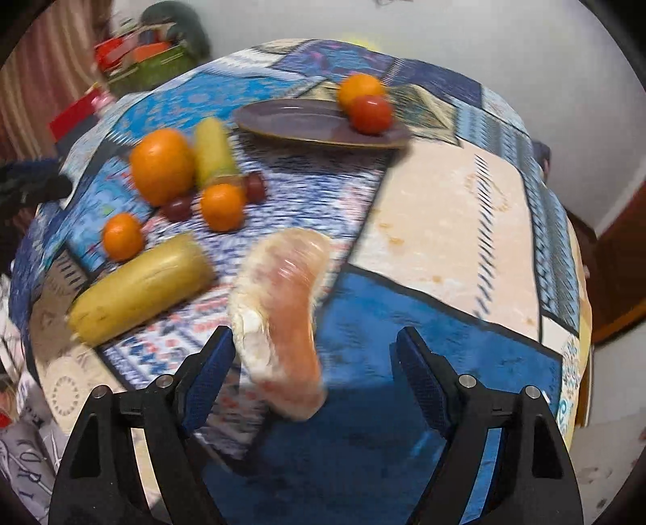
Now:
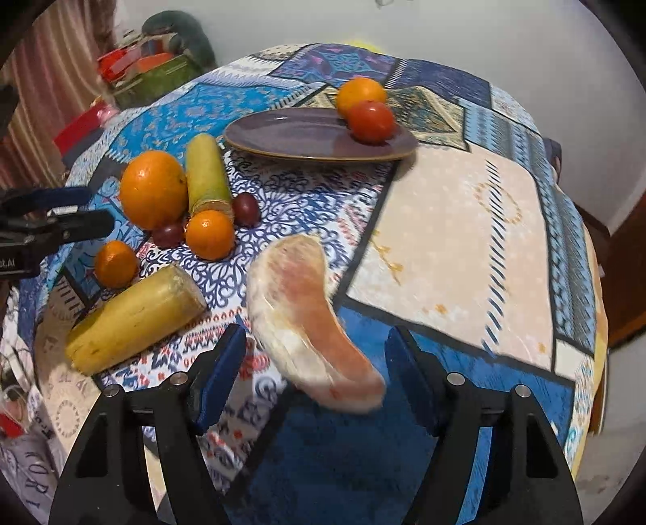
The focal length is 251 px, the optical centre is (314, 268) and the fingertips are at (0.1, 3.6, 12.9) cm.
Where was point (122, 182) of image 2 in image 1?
[132, 159]
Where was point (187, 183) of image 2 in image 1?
[196, 161]
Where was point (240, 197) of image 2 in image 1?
[250, 175]
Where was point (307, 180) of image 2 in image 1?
[311, 163]
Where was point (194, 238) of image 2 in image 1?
[206, 210]
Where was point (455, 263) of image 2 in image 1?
[448, 242]
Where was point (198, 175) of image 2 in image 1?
[208, 154]
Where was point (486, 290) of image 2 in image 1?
[476, 266]
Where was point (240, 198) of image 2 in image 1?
[250, 176]
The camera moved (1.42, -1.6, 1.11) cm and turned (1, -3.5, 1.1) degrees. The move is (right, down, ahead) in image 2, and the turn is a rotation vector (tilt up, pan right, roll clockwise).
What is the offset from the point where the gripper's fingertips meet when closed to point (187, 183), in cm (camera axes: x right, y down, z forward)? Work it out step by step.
In image 1: (196, 161)
Lens distortion: noticeable, but triangulation still works here
Without the rotation = (196, 161) rotated by (-1, 3.5, -1.1) degrees = (213, 171)
Disparity in x = 213 - 187 = 26 px
Pixels from centre = 213 - 314 = -101 px
Depth = (focal length × move right - pixels from centre × move ahead) / disparity = (251 × 1.42 - (-101) × 1.11) / 26 = (356.42 - (-112.11)) / 26 = 468.53 / 26 = 18.0 cm
Right of the camera ≈ -10.5 cm
Down from the camera ≈ -7.0 cm
Offset = (right, down, depth) - fingertips = (-10.5, -7.0, 18.0) - (0.1, 3.6, 12.9) = (-10.6, -10.6, 5.1) cm
Between the fingers? no
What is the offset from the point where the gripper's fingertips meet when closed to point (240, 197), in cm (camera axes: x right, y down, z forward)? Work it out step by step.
In image 1: (250, 175)
Lens distortion: small
Without the rotation = (250, 175) rotated by (-1, 3.5, -1.1) degrees = (265, 182)
Disparity in x = 265 - 240 = 25 px
Pixels from centre = 265 - 314 = -49 px
Depth = (focal length × move right - pixels from centre × move ahead) / disparity = (251 × 1.42 - (-49) × 1.11) / 25 = (356.42 - (-54.39)) / 25 = 410.81 / 25 = 16.4 cm
Right of the camera ≈ -5.1 cm
Down from the camera ≈ -4.9 cm
Offset = (right, down, depth) - fingertips = (-5.1, -4.9, 16.4) - (0.1, 3.6, 12.9) = (-5.2, -8.5, 3.5) cm
Between the fingers? no
